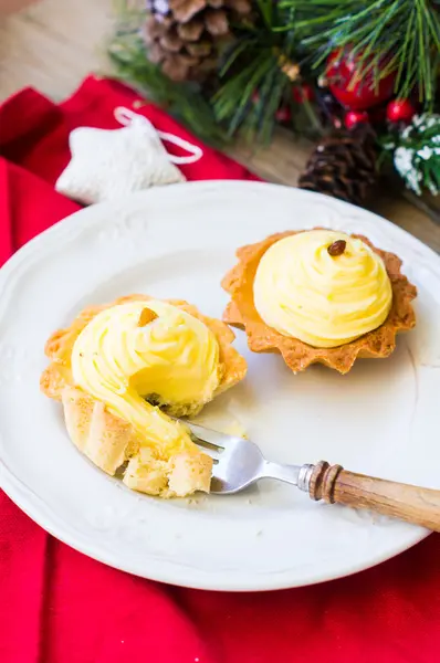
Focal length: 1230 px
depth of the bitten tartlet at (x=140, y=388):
50.0 centimetres.
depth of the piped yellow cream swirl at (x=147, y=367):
49.1 centimetres.
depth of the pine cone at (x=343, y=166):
59.7 centimetres.
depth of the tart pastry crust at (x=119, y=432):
47.6 centimetres.
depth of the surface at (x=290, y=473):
47.6 centimetres.
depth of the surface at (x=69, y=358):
50.7 centimetres.
